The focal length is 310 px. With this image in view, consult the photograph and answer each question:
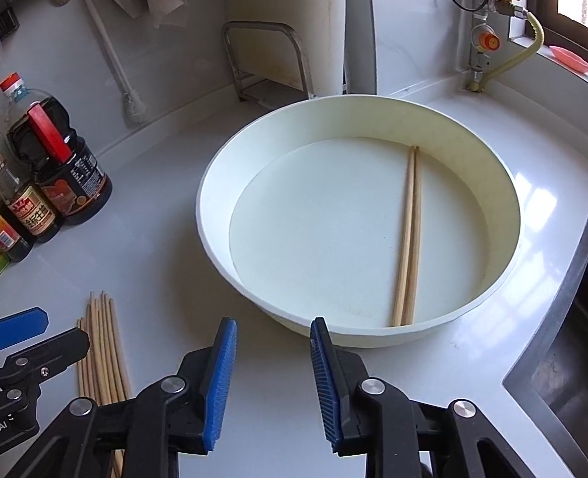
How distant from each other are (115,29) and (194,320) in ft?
1.469

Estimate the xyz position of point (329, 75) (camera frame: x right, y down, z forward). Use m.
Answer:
(0.045, -0.199, 0.332)

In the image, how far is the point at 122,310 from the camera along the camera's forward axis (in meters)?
0.286

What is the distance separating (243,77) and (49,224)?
0.430 metres

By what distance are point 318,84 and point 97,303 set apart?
14.89 inches

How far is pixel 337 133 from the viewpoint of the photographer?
36.9cm

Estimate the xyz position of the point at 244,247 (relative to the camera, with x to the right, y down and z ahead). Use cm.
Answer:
(-4.6, 0.8, 28.5)

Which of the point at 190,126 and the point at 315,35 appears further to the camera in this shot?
the point at 190,126

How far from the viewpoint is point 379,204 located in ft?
0.972

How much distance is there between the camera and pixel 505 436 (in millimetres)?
163

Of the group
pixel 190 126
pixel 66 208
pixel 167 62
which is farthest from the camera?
pixel 190 126

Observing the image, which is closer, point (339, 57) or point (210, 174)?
point (210, 174)

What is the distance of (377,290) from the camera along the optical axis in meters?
0.239

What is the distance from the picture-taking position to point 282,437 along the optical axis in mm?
197

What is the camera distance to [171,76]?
441mm

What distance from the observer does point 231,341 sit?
10.3 centimetres

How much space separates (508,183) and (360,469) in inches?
10.59

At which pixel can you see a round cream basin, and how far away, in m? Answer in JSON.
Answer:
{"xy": [221, 263], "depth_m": 0.208}
